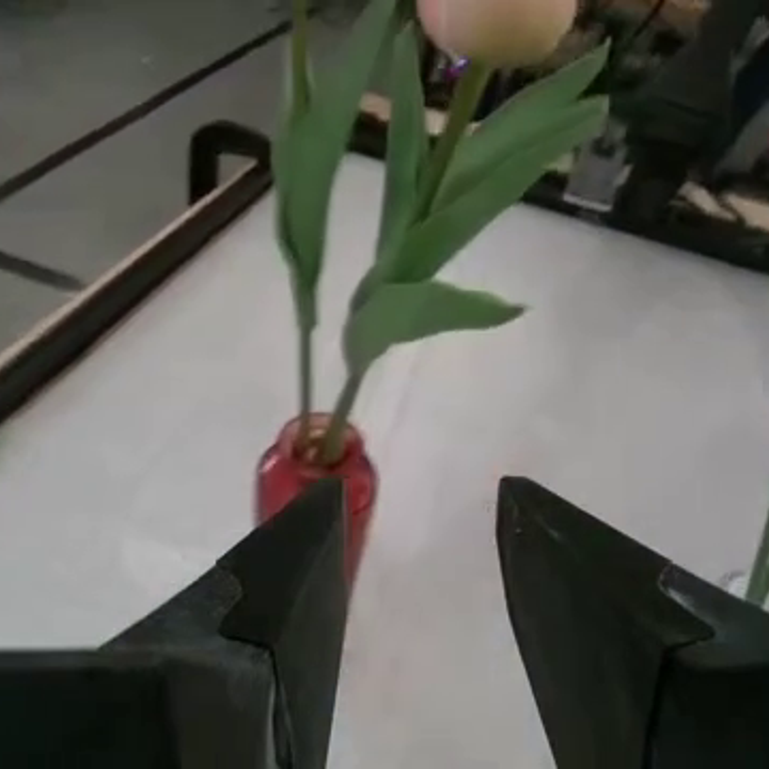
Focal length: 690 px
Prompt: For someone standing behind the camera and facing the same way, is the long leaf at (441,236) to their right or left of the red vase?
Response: right

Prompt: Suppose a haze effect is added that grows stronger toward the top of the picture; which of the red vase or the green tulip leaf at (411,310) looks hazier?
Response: the green tulip leaf

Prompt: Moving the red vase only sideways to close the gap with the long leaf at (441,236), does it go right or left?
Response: right

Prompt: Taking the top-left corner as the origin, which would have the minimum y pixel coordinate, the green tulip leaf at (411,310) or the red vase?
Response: the green tulip leaf

